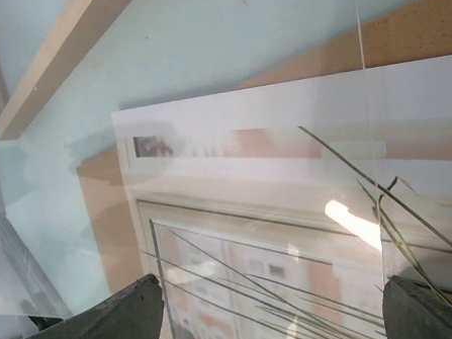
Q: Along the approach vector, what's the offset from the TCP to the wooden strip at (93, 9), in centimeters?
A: about 17.0cm
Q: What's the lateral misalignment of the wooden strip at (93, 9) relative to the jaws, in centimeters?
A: left: 10.2cm
